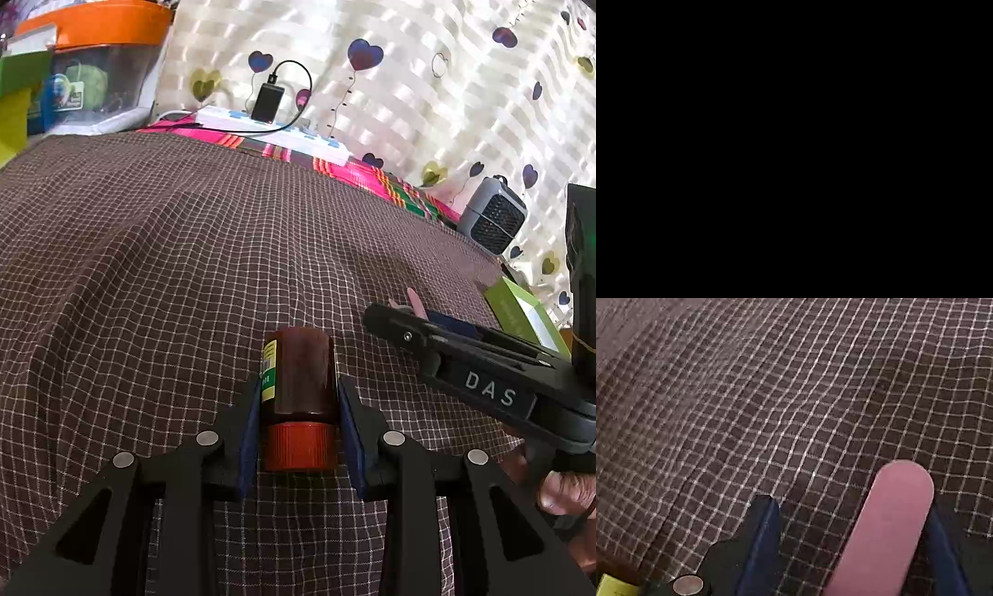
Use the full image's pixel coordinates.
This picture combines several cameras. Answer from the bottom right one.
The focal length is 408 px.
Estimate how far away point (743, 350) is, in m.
0.182
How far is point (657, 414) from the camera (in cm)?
16.8
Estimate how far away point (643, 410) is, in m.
0.172
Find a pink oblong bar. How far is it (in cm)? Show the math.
Position in the image: (882, 542)
Opposite edges: (852, 529), (914, 556)
Span in the image = √((914 − 852)² + (556 − 529)²) = 68 px
True span ≈ 1.7 cm
Distance = focal length × true span ÷ span in the image = 408 × 1.7 ÷ 68 = 10.2 cm
